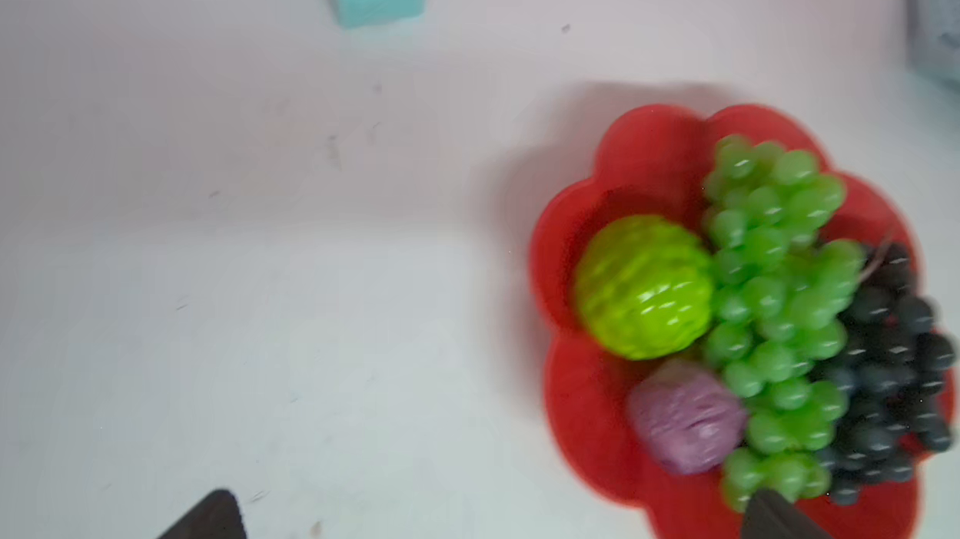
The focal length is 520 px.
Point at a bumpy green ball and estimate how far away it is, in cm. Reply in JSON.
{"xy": [642, 275], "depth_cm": 27.0}
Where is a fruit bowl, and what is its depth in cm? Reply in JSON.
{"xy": [652, 157], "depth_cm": 32.8}
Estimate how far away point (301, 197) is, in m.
0.314
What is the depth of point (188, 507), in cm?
25.9
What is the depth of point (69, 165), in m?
0.298
